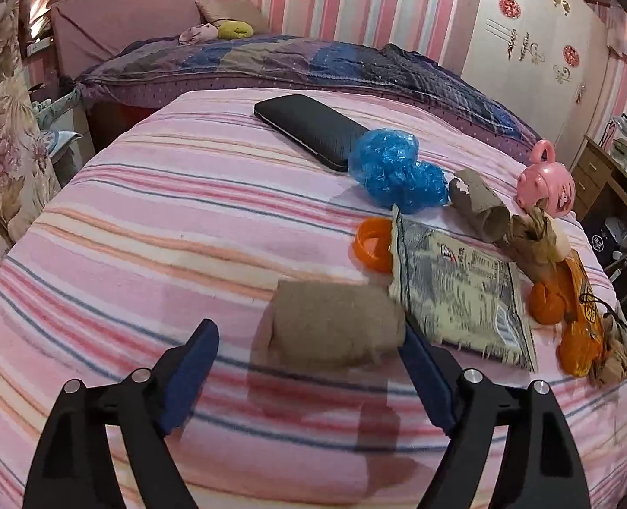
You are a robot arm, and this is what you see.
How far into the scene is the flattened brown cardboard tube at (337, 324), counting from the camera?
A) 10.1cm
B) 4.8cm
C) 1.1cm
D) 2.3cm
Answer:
A)
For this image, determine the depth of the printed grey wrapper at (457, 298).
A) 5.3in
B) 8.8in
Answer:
A)
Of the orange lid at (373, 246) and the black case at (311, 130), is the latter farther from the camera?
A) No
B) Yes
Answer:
B)
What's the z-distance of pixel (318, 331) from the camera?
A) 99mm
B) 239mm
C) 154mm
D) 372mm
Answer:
A)
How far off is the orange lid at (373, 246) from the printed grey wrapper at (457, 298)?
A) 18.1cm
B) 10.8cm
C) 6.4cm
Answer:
C)
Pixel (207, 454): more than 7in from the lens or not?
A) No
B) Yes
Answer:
A)
